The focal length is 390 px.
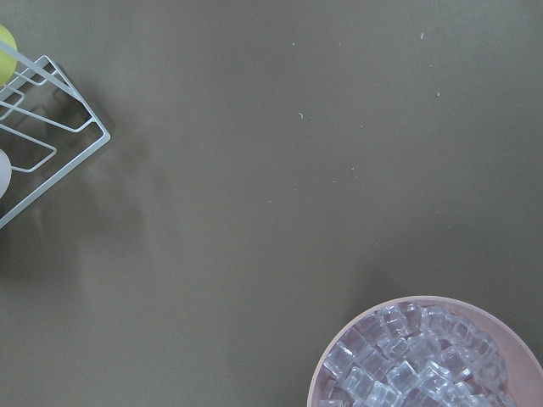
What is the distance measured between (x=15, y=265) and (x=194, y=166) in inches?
9.40

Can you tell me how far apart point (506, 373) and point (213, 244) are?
1.012 feet

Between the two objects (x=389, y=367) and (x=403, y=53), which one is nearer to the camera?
(x=389, y=367)

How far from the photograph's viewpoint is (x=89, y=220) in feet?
1.498

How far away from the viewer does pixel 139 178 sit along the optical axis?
45.7cm

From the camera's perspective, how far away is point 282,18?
46.5cm

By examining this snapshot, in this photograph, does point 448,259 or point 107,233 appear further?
point 107,233

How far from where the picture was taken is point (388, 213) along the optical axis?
1.417 ft

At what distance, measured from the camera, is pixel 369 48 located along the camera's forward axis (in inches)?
17.85

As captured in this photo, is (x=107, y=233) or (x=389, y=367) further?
(x=107, y=233)

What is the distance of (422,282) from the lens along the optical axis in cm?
42.1

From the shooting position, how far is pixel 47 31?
1.596 ft

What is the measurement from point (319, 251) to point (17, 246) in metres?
0.350

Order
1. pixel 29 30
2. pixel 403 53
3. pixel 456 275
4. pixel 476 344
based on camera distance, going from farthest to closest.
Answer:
pixel 29 30
pixel 403 53
pixel 456 275
pixel 476 344

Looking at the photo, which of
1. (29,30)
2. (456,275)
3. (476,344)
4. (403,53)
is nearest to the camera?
(476,344)

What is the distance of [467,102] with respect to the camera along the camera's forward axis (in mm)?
438

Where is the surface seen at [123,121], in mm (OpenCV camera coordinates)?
(-175, -100, 466)

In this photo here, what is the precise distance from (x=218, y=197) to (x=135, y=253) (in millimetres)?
114

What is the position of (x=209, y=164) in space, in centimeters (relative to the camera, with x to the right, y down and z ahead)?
(-7.1, -4.8, 45.3)

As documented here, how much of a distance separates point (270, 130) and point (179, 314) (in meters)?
0.230

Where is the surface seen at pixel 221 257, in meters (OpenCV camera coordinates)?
(-0.057, 0.058, 0.441)

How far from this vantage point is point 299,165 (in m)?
0.445

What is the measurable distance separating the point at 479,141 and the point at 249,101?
26.1cm
